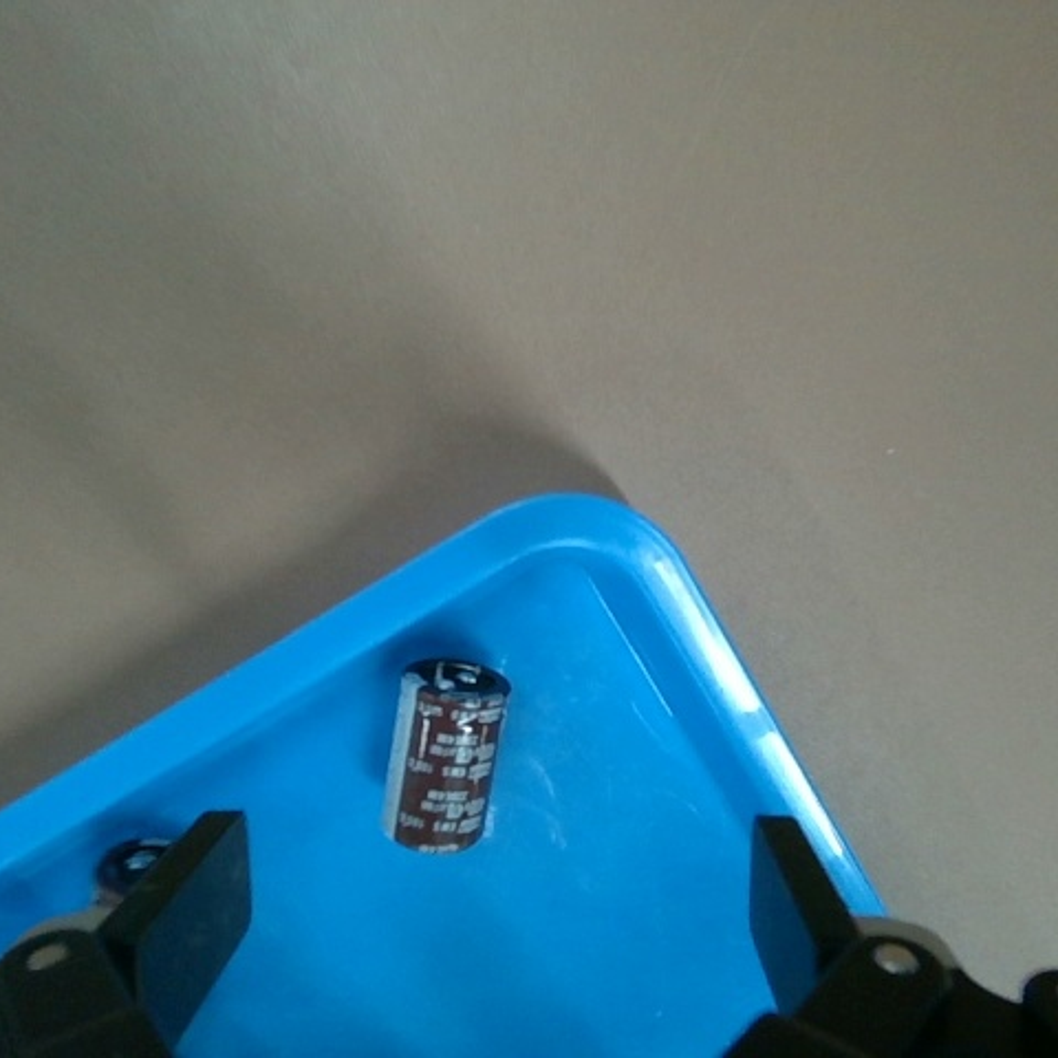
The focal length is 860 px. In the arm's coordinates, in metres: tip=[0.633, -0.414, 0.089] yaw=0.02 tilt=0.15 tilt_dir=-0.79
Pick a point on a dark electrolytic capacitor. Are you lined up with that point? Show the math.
Dark electrolytic capacitor: at (450, 699)
Going straight down, the gripper lands at: (489, 729)
Offset right in the image ≈ -0.010 m
Offset up in the image ≈ 0.009 m
Image right, in the arm's axes = (cos(yaw), sin(yaw)) = (cos(0.02), sin(0.02)) = (1.000, 0.020)
Image up, in the arm's axes = (-sin(yaw), cos(yaw)) = (-0.020, 1.000)
Move = offset right · image right + offset up · image up = -0.010 · (1.000, 0.020) + 0.009 · (-0.020, 1.000) = (-0.010, 0.009) m
New position = tip + move = (0.633, -0.414) + (-0.010, 0.009) = (0.623, -0.405) m
Distance to move = √((-0.010)² + 0.009²) = 0.013 m
Lined up (within 0.02 m)? 0.013 < 0.02, so yes
